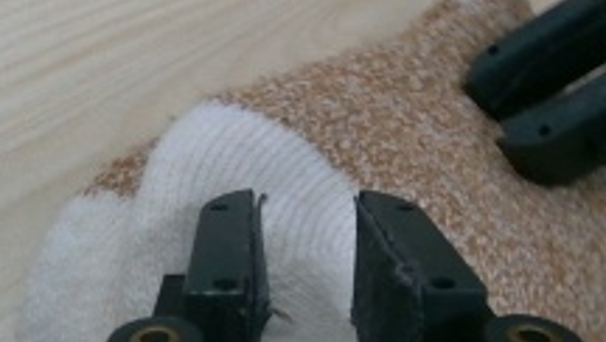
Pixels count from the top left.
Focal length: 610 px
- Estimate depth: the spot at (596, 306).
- I'd say 155 millimetres.
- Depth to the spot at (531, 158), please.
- Maybe 155 millimetres.
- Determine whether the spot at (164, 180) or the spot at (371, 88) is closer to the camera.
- I'd say the spot at (164, 180).
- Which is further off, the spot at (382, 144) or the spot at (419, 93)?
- The more distant is the spot at (419, 93).
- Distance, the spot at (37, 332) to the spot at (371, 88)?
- ~92 millimetres
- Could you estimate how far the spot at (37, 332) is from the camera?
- I'd estimate 116 millimetres.
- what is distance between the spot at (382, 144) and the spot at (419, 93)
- Estimated: 34 millimetres.
